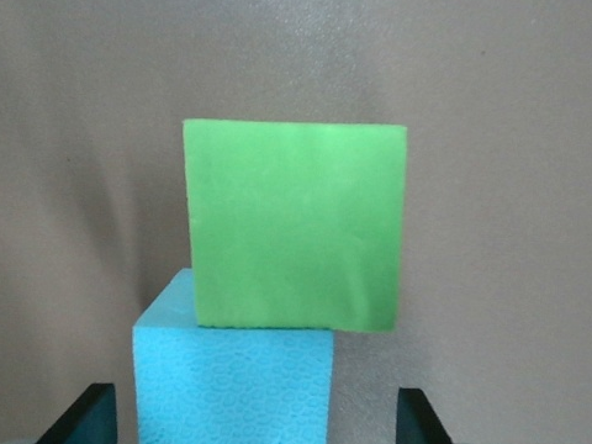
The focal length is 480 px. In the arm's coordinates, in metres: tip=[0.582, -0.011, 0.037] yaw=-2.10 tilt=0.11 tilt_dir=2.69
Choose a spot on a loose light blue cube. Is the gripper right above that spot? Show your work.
Loose light blue cube: pixel (234, 411)
Where the gripper would land: (257, 411)
Error right in the picture ≈ -0.006 m
Error up in the picture ≈ 0.012 m
Picture right, in the arm's axes = (cos(yaw), sin(yaw)) = (cos(-2.10), sin(-2.10)) = (-0.505, -0.863)
Picture up, in the arm's axes = (-sin(yaw), cos(yaw)) = (0.863, -0.505)
Move = error right · picture right + error up · picture up = -0.006 · (-0.505, -0.863) + 0.012 · (0.863, -0.505) = (0.013, -0.001) m
Target = tip + move = (0.582, -0.011) + (0.013, -0.001) = (0.595, -0.012) m
Length of the move = √(0.013² + (-0.001)²) = 0.013 m
Lined up (within 0.02 m)? 0.013 < 0.02, so yes
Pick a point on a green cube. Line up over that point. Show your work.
Green cube: pixel (295, 226)
Where the gripper would land: (257, 411)
Error right in the picture ≈ 0.013 m
Error up in the picture ≈ 0.068 m
Picture right, in the arm's axes = (cos(yaw), sin(yaw)) = (cos(-2.10), sin(-2.10)) = (-0.505, -0.863)
Picture up, in the arm's axes = (-sin(yaw), cos(yaw)) = (0.863, -0.505)
Move = error right · picture right + error up · picture up = 0.013 · (-0.505, -0.863) + 0.068 · (0.863, -0.505) = (0.052, -0.046) m
Target = tip + move = (0.582, -0.011) + (0.052, -0.046) = (0.634, -0.057) m
Length of the move = √(0.052² + (-0.046)²) = 0.069 m
Lined up to begin with (within 0.02 m)? 0.069 ≥ 0.02, so no
